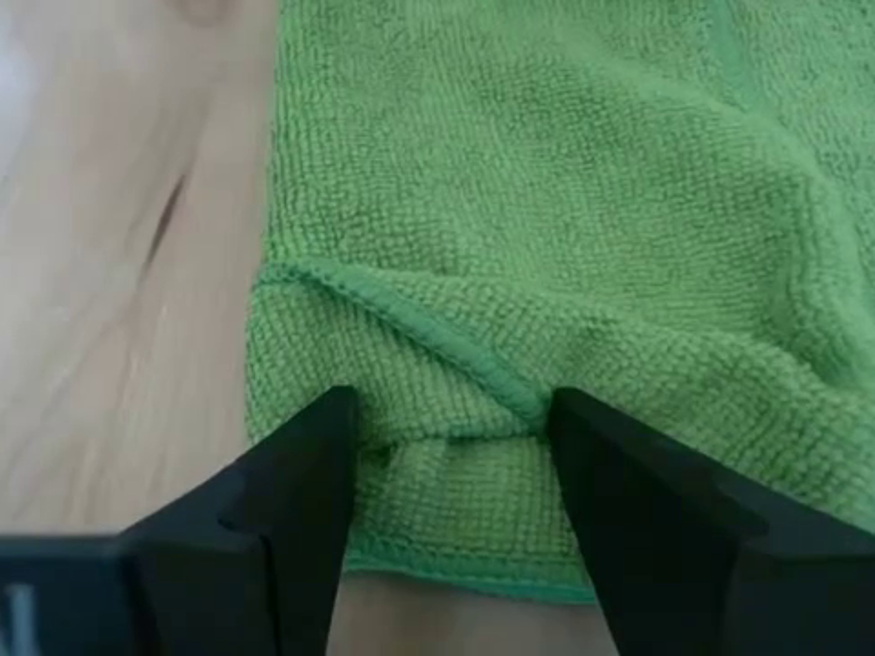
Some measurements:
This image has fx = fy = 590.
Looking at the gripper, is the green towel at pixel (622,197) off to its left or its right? Going by the photo, right.
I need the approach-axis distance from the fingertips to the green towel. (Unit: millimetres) That'd be 41 mm.
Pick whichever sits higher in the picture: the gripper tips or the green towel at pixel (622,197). In the picture, the green towel at pixel (622,197) appears higher than the gripper tips.
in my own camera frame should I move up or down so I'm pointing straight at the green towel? The gripper should go up.
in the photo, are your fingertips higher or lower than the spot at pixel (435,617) The fingertips are higher in the photo.
